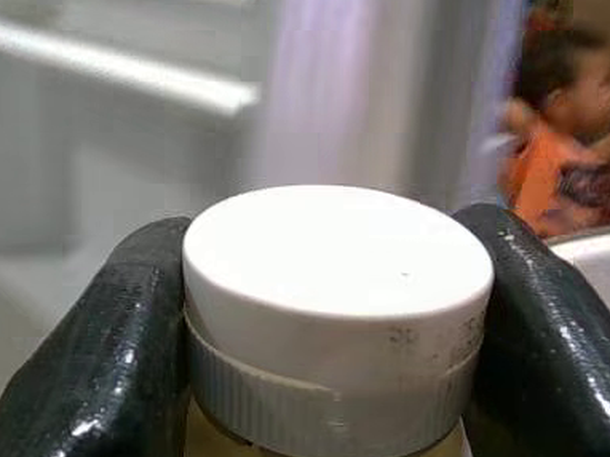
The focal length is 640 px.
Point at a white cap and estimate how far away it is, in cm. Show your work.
Position in the image: (336, 301)
Opposite edges: (190, 324), (481, 324)
Size in pixels = 481 − 190 = 291 px
Real size ≈ 3.2 cm
Depth = focal length × real size / size in pixels = 640 × 3.2 / 291 = 7.0 cm
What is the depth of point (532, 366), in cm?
6.5
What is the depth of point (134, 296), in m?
0.071
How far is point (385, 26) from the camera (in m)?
0.262
